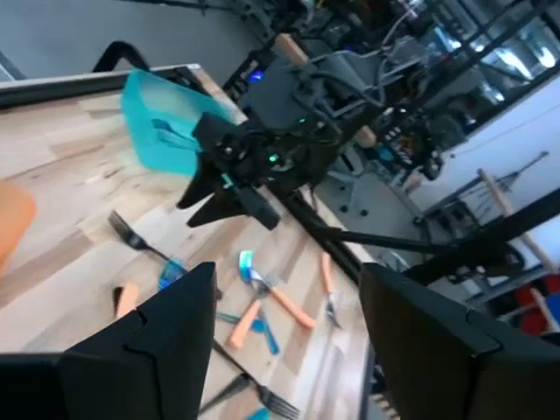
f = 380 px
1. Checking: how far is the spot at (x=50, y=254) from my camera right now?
It's roughly 41 cm from the lens.
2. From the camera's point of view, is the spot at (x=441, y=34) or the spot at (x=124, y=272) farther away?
That would be the spot at (x=441, y=34).
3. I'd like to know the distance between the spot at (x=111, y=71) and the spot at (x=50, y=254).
I'd say 47 cm.
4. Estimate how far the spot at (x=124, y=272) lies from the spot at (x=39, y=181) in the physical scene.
Around 15 cm.
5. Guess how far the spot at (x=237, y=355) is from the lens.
Estimated at 52 cm.
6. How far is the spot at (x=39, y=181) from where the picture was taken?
I'd estimate 45 cm.
